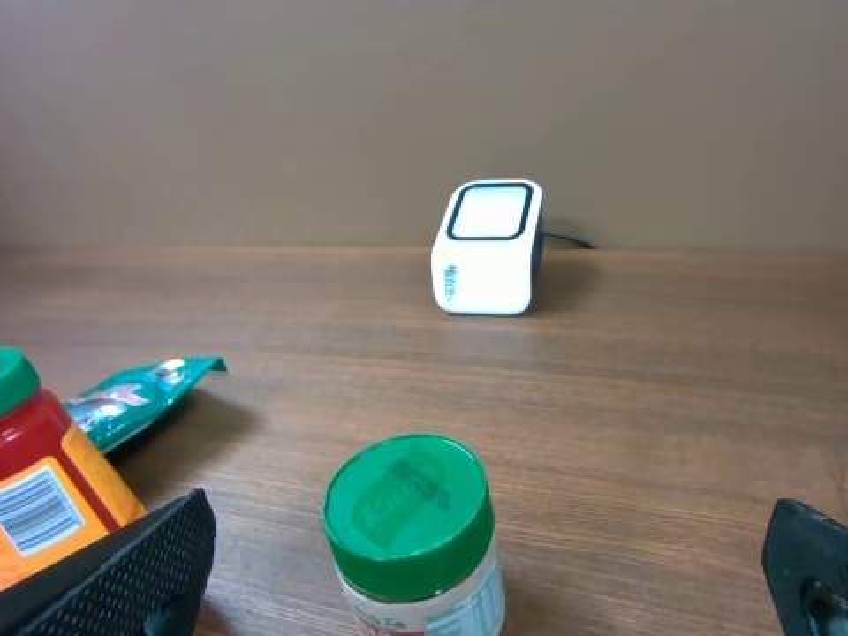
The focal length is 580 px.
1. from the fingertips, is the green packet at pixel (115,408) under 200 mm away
nope
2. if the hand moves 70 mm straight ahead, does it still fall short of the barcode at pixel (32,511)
yep
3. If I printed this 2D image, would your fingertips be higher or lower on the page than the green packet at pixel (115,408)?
lower
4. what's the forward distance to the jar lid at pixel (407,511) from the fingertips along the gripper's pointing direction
~9.3 cm
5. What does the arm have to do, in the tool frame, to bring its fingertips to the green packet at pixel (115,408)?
left by 24.4 cm, down by 13.7 cm, forward by 23.7 cm
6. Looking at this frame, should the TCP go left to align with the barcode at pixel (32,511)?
yep
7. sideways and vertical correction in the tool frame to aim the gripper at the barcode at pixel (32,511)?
left by 20.2 cm, down by 11.1 cm
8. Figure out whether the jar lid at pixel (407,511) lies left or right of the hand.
left
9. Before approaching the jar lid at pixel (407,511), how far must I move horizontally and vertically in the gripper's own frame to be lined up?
left by 3.1 cm, down by 8.5 cm
